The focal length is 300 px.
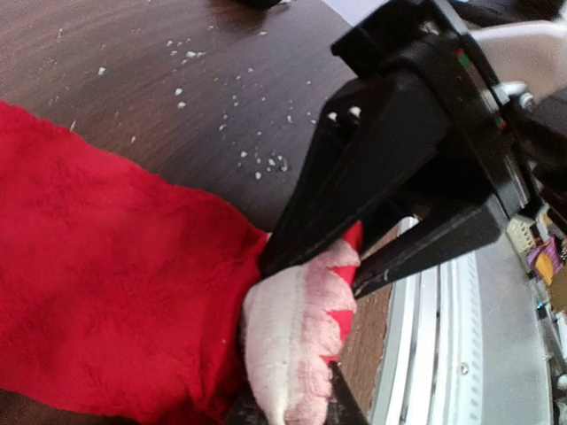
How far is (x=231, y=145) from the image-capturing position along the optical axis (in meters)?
0.14

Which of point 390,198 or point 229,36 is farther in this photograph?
point 229,36

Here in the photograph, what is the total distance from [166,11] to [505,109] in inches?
8.22

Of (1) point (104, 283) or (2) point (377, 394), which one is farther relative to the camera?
(2) point (377, 394)

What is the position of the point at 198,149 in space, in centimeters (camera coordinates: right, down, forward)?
(-4.2, -3.2, 12.7)

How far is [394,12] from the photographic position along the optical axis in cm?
6.9

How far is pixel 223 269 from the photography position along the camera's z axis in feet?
0.33

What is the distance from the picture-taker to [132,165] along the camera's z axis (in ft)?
0.31

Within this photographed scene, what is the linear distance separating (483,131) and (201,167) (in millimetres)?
108

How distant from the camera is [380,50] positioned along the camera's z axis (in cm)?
9.1

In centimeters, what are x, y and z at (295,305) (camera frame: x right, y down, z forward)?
(0.1, 2.3, 7.9)

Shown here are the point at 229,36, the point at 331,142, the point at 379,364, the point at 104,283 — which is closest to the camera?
the point at 104,283

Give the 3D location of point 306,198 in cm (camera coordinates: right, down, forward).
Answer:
(0.5, -0.8, 11.1)

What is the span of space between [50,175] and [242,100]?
0.12 meters

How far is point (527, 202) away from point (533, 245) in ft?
1.89

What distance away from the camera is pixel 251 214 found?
0.426 ft

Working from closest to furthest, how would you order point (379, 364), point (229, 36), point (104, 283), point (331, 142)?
1. point (104, 283)
2. point (331, 142)
3. point (379, 364)
4. point (229, 36)

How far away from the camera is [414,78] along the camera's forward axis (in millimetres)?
66

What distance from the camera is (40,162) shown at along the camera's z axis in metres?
0.07

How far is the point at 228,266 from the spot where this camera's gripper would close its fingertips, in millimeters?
44

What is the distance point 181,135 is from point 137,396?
0.11 m

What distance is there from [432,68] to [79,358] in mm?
122

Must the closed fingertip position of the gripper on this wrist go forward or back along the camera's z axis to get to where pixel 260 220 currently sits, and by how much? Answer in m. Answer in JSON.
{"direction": "forward", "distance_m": 0.038}

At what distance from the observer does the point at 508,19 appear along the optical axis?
7.7 cm

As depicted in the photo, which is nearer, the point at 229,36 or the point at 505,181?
the point at 505,181

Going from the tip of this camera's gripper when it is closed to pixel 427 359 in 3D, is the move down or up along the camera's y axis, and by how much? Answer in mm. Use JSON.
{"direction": "down", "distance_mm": 36}

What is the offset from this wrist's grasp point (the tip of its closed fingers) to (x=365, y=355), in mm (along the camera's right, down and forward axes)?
(35, 14, 40)
